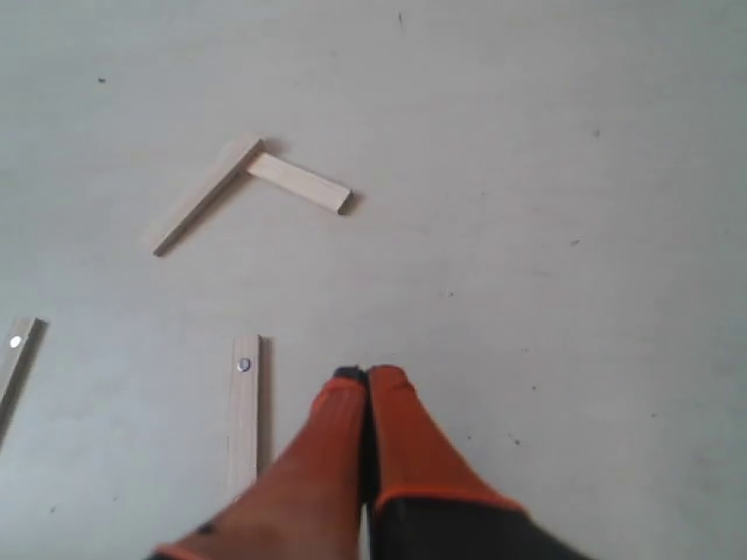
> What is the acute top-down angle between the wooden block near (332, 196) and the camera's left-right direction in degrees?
33
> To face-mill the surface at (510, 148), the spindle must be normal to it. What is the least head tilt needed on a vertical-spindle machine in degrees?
0
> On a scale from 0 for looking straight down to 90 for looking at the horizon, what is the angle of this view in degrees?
29
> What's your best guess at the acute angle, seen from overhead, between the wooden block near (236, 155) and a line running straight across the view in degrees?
46
